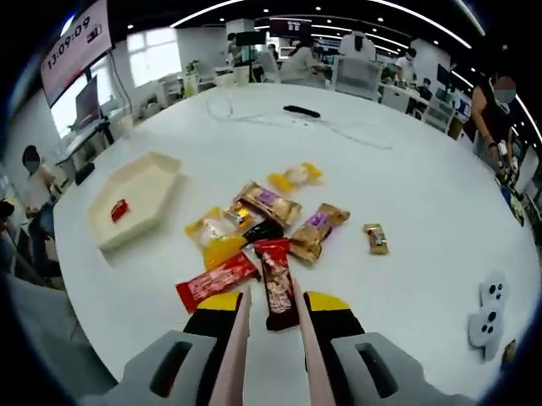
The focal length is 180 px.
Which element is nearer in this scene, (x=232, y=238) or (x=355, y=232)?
(x=232, y=238)

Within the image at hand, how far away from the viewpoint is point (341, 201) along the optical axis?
9.44 inches

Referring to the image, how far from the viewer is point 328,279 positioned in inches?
6.68

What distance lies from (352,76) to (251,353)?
1885mm

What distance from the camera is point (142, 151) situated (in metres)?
0.370

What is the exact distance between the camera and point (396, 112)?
0.627 m

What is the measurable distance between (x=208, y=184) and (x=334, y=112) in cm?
46.9

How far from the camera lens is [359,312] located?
14.3 centimetres

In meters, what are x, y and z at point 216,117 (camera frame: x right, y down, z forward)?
(-0.176, -0.283, 0.474)

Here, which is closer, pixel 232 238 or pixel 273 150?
pixel 232 238

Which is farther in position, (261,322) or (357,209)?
(357,209)

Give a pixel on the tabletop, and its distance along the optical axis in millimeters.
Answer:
(423, 203), 237 millimeters

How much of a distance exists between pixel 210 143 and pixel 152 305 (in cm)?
33.2

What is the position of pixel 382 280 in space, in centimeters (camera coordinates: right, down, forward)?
(12.1, 7.9, 16.3)

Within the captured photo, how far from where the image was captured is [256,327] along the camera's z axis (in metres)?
0.139

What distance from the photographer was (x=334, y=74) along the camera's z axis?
4.046 ft

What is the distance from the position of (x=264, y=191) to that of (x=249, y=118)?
32.0cm

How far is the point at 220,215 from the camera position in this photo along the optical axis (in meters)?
0.208

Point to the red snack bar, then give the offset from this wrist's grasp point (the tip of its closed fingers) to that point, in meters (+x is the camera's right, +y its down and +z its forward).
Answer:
[275, 288], offset (-0.010, 0.016, 0.025)
